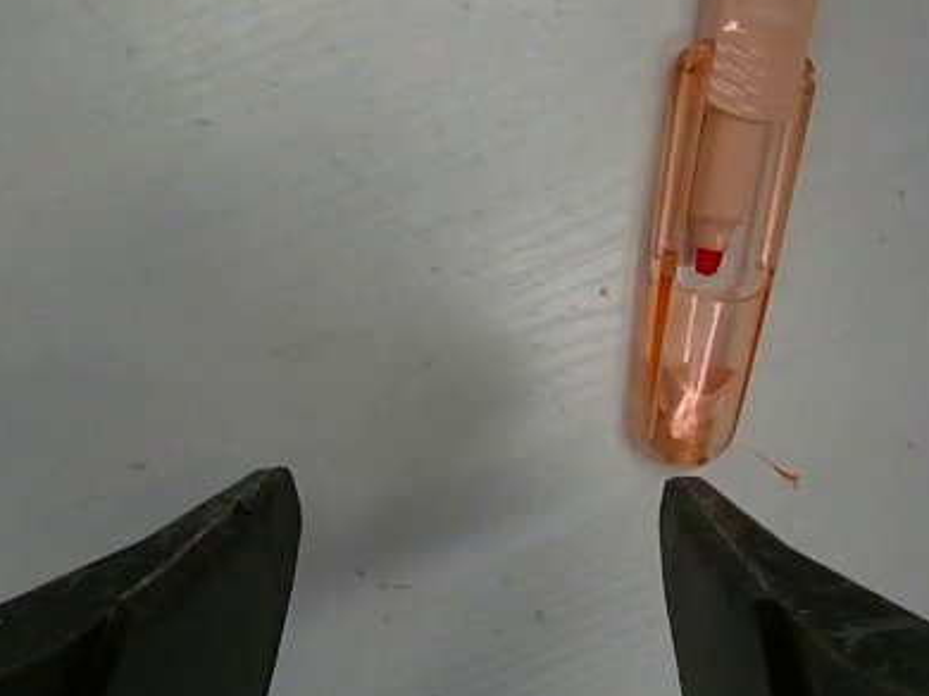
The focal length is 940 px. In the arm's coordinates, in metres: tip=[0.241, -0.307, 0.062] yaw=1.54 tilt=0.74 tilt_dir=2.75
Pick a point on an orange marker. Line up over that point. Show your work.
Orange marker: pixel (742, 106)
Where the gripper would land: (421, 433)
Gap right in the picture ~ 0.059 m
Gap up in the picture ~ 0.063 m
Picture right, in the arm's axes = (cos(yaw), sin(yaw)) = (cos(1.54), sin(1.54)) = (0.031, 1.000)
Picture up, in the arm's axes = (-sin(yaw), cos(yaw)) = (-1.000, 0.031)
Move = gap right * picture right + gap up * picture up = 0.059 * (0.031, 1.000) + 0.063 * (-1.000, 0.031) = (-0.061, 0.061) m
Target = tip + move = (0.241, -0.307) + (-0.061, 0.061) = (0.180, -0.246) m
Distance to move = sqrt((-0.061)**2 + 0.061**2) = 0.086 m
Lined up to begin with (within 0.02 m)? 0.086 >= 0.02, so no
